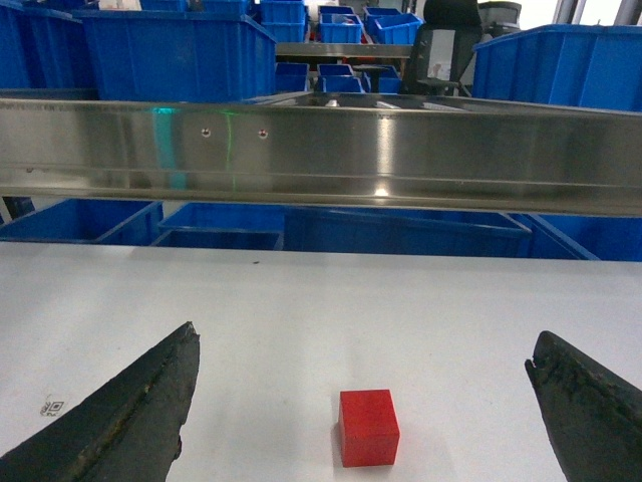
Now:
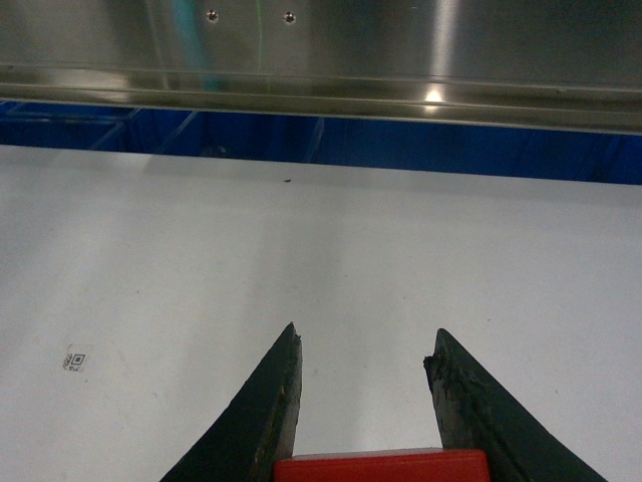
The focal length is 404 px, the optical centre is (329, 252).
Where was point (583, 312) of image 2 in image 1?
[506, 347]
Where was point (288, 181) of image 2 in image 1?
[256, 262]
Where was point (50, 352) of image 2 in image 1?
[28, 402]
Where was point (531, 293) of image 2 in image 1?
[463, 336]
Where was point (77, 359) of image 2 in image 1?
[55, 406]
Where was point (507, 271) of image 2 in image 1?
[442, 321]
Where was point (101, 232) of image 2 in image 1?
[86, 304]
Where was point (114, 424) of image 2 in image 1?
hidden
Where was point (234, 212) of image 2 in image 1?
[209, 286]
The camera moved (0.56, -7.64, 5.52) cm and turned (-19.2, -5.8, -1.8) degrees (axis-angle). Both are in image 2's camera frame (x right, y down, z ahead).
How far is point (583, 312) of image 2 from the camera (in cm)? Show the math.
Match in image 1: (506, 347)
Lens distortion: small
Corrected for the turn = (506, 347) rotated by (19.2, 5.8, 1.8) degrees = (551, 217)
Shift in y = 217 - 312 = -95 px
Pixels from centre = 217 - 252 = -35 px
Depth = (focal length × move down - pixels from centre × move ahead) / shift = (404 × (-7.64) - (-35) × 5.52) / (-95) = (-3086.56 - (-193.2)) / (-95) = -2893.36 / (-95) = 30.5 cm
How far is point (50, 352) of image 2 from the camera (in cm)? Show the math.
Match in image 1: (28, 402)
Lens distortion: small
Corrected for the turn = (28, 402) rotated by (19.2, 5.8, 1.8) degrees = (100, 248)
Shift in y = 248 - 352 = -104 px
Pixels from centre = 248 - 252 = -4 px
Depth = (focal length × move down - pixels from centre × move ahead) / shift = (404 × (-7.64) - (-4) × 5.52) / (-104) = (-3086.56 - (-22.08)) / (-104) = -3064.48 / (-104) = 29.5 cm
